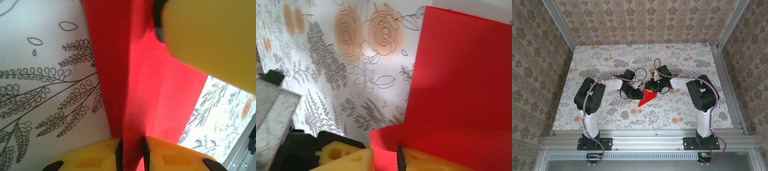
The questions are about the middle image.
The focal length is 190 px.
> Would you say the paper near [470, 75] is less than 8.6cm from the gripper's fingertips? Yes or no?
yes
